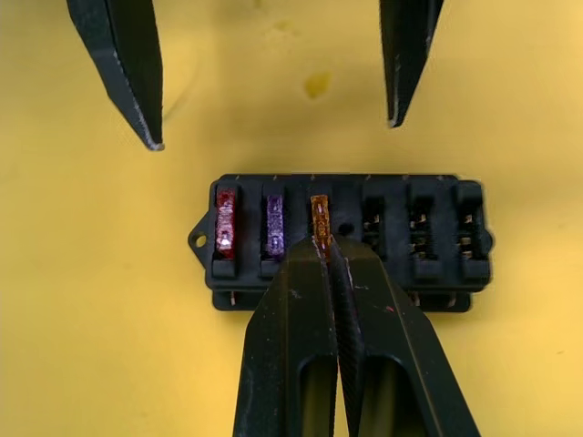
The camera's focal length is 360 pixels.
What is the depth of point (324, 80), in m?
0.150
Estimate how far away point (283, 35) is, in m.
0.157
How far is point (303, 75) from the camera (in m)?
0.152
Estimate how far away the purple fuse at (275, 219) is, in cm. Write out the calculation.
Actual size ≈ 2.0 cm
Opposite edges: (275, 196), (275, 259)
Apparent size = 259 - 196 = 63 px
Distance from the camera = focal length · actual size / apparent size = 360 · 2.0 / 63 = 11.4 cm
